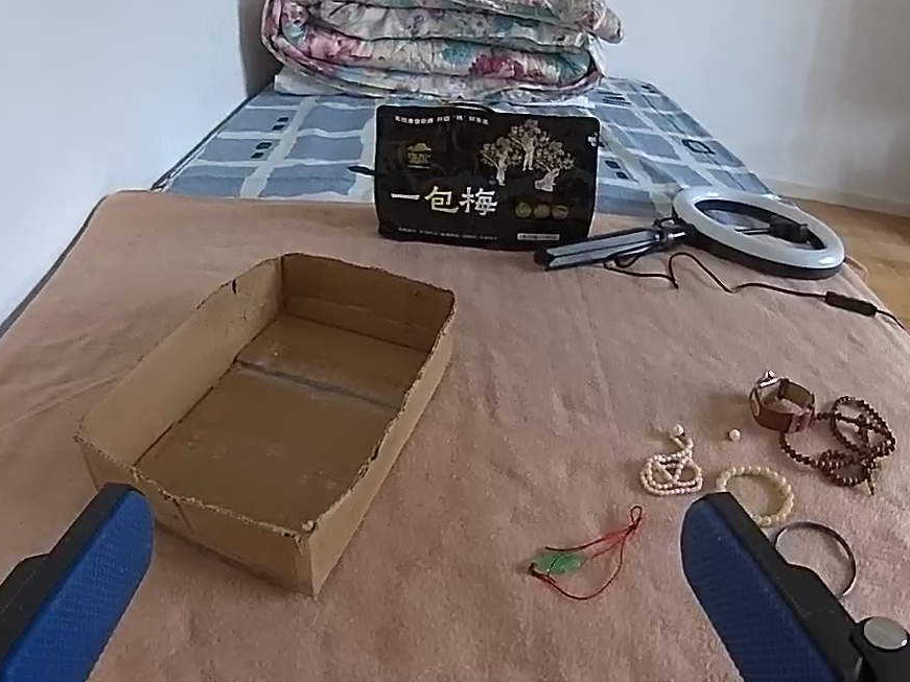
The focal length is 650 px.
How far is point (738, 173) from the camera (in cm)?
106.2
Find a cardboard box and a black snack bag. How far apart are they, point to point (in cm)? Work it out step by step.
Cardboard box: pixel (260, 431), depth ≈ 44.1 cm
Black snack bag: pixel (463, 171), depth ≈ 66.8 cm
Difference across the image ≈ 28.2 cm
Depth difference = 66.8 - 44.1 = 22.7 cm
Total distance = sqrt(difference across the image^2 + depth difference^2) = sqrt(28.2^2 + 22.7^2) = 36.2 cm
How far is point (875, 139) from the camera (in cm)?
173.6
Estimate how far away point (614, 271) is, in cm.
67.7
